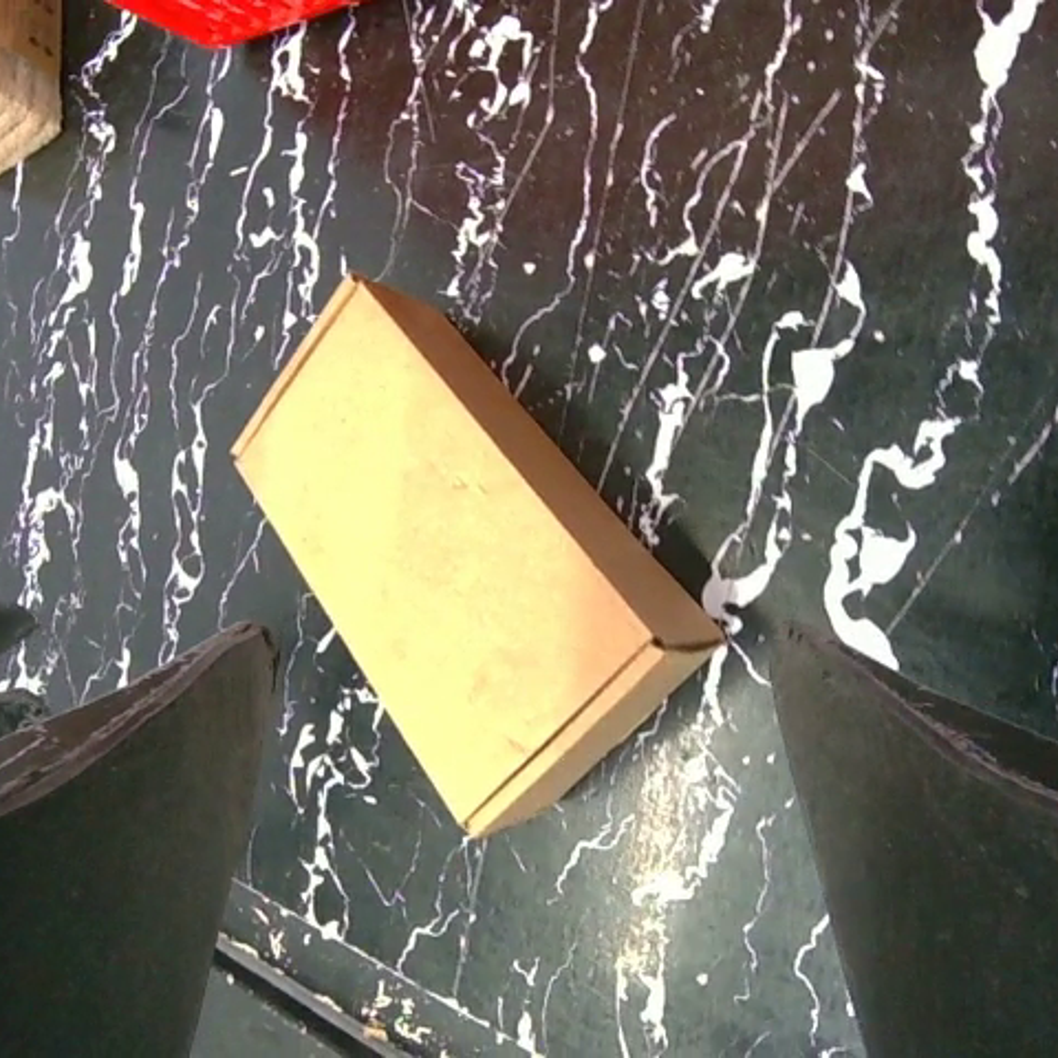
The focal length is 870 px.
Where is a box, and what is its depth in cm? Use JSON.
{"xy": [514, 629], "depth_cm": 26.8}
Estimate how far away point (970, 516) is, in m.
0.250
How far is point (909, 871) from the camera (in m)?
0.096
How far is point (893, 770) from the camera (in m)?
0.100
